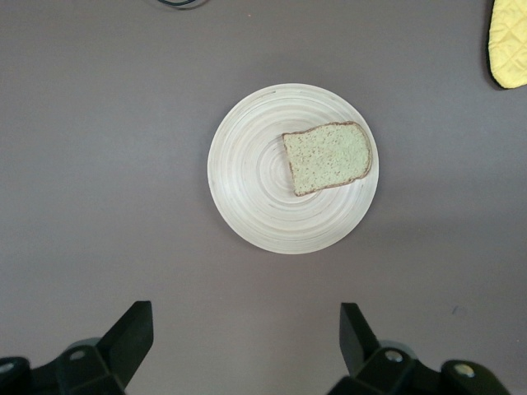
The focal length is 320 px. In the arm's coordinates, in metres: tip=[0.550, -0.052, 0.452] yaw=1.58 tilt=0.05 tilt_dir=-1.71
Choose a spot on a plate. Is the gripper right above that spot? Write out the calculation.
Plate: pixel (248, 166)
Where the gripper would land: (272, 215)
Gap right in the picture ≈ -0.042 m
Gap up in the picture ≈ 0.092 m
Picture right, in the arm's axes = (cos(yaw), sin(yaw)) = (cos(1.58), sin(1.58)) = (-0.009, 1.000)
Picture up, in the arm's axes = (-sin(yaw), cos(yaw)) = (-1.000, -0.009)
Move = gap right × picture right + gap up × picture up = -0.042 × (-0.009, 1.000) + 0.092 × (-1.000, -0.009) = (-0.092, -0.043) m
New position = tip + move = (0.550, -0.052) + (-0.092, -0.043) = (0.458, -0.095) m
Distance to move = √((-0.092)² + (-0.043)²) = 0.102 m
Lined up (within 0.02 m)? 0.102 ≥ 0.02, so no
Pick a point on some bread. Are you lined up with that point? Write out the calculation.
Bread: pixel (330, 154)
Where the gripper would land: (272, 215)
Gap right in the picture ≈ 0.105 m
Gap up in the picture ≈ 0.109 m
Picture right, in the arm's axes = (cos(yaw), sin(yaw)) = (cos(1.58), sin(1.58)) = (-0.009, 1.000)
Picture up, in the arm's axes = (-sin(yaw), cos(yaw)) = (-1.000, -0.009)
Move = gap right × picture right + gap up × picture up = 0.105 × (-0.009, 1.000) + 0.109 × (-1.000, -0.009) = (-0.110, 0.104) m
New position = tip + move = (0.550, -0.052) + (-0.110, 0.104) = (0.440, 0.052) m
Distance to move = √((-0.110)² + 0.104²) = 0.151 m
Lined up (within 0.02 m)? 0.151 ≥ 0.02, so no
